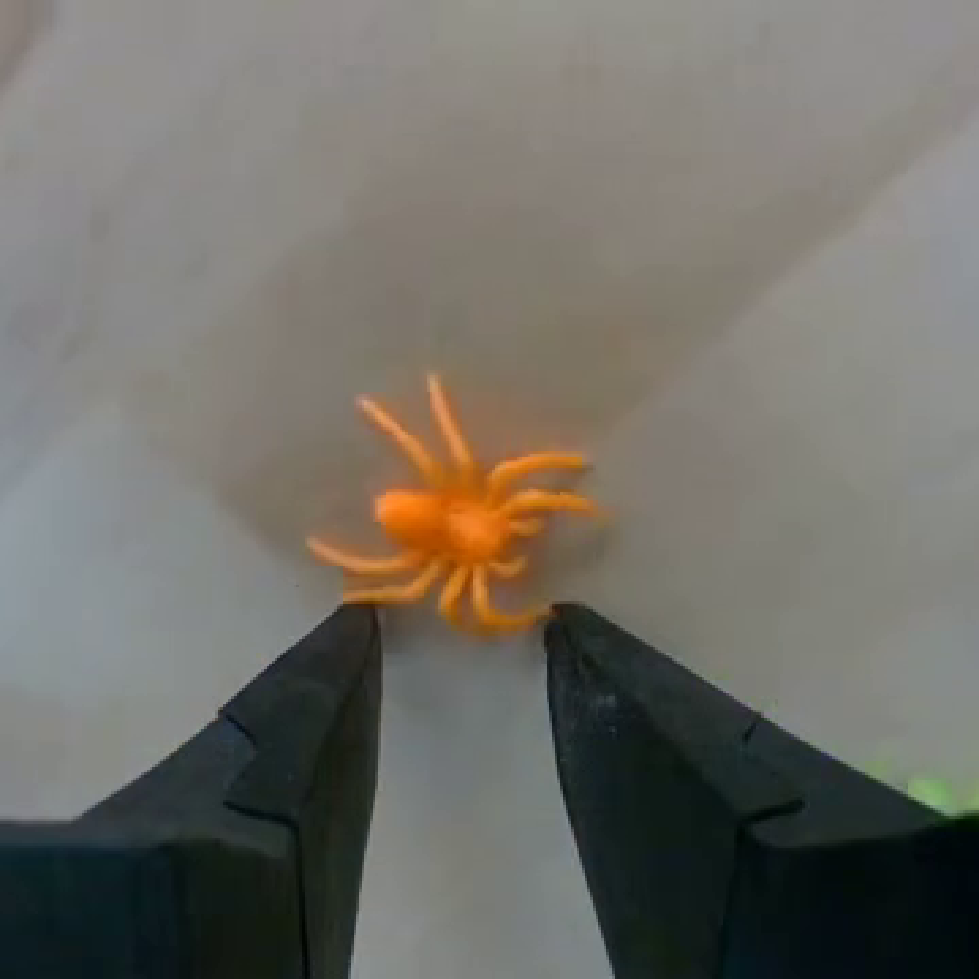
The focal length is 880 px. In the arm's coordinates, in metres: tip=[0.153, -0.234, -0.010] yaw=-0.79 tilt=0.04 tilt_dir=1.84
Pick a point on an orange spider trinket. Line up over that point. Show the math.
Orange spider trinket: pixel (452, 518)
Where the gripper would land: (472, 640)
Gap right in the picture ≈ -0.002 m
Gap up in the picture ≈ 0.018 m
Picture right, in the arm's axes = (cos(yaw), sin(yaw)) = (cos(-0.79), sin(-0.79)) = (0.704, -0.710)
Picture up, in the arm's axes = (-sin(yaw), cos(yaw)) = (0.710, 0.704)
Move = gap right * picture right + gap up * picture up = -0.002 * (0.704, -0.710) + 0.018 * (0.710, 0.704) = (0.011, 0.014) m
Goal = tip + move = (0.153, -0.234) + (0.011, 0.014) = (0.164, -0.220) m
Distance to move = sqrt(0.011^2 + 0.014^2) = 0.018 m
Lined up before the move (within 0.02 m)? 0.018 < 0.02, so yes
